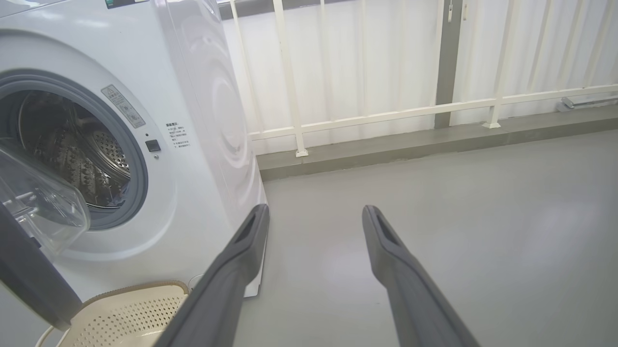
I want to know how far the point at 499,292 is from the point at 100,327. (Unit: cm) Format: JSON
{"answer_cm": 98.8}
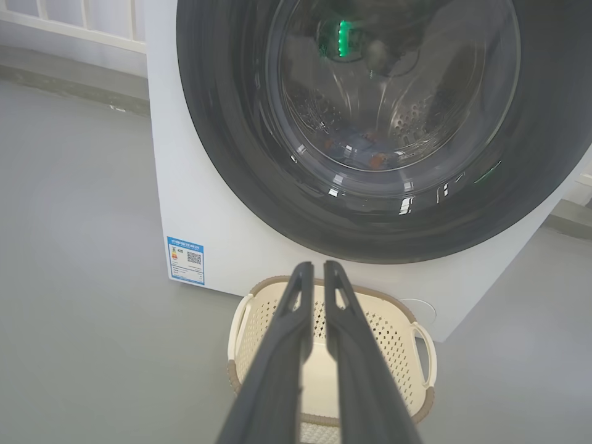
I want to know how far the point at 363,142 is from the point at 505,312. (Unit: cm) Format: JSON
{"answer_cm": 67.3}
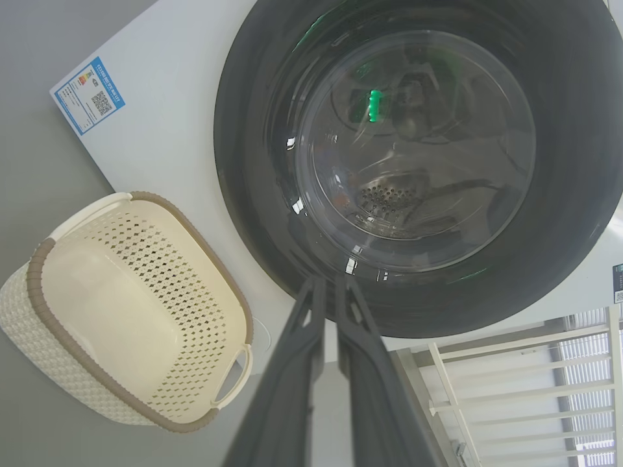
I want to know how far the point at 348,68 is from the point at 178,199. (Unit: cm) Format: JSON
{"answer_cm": 31.0}
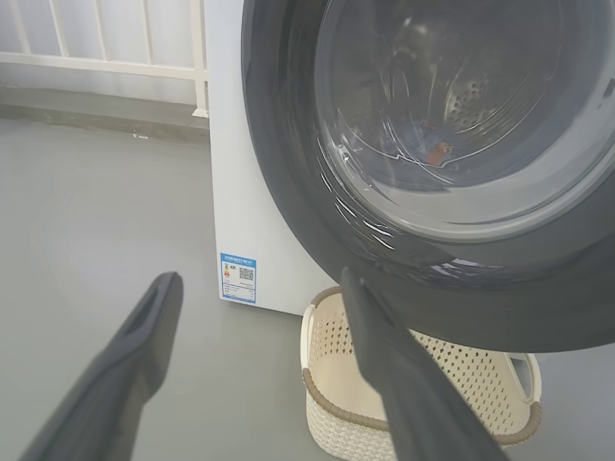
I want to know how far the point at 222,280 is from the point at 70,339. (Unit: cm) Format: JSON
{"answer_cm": 28.5}
